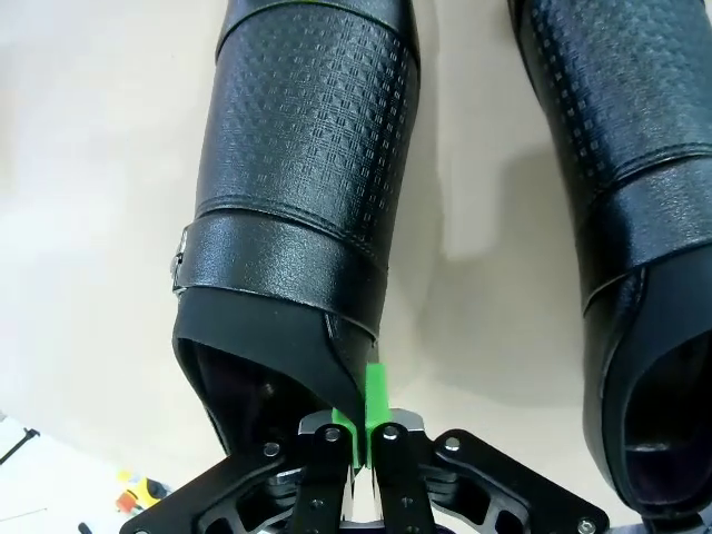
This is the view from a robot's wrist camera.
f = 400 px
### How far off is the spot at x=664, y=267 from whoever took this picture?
Somewhere near 75 millimeters.

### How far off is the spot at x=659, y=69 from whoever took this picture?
Somewhere near 77 millimeters.

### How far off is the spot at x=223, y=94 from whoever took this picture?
Somewhere near 115 millimeters.

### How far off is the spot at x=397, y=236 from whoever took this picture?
Somewhere near 187 millimeters.

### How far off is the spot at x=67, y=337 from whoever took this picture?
Somewhere near 315 millimeters.

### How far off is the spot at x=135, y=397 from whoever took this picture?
Somewhere near 315 millimeters.

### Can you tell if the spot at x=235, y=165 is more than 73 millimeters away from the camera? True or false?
True

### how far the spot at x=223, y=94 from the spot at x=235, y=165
It's about 29 millimeters.

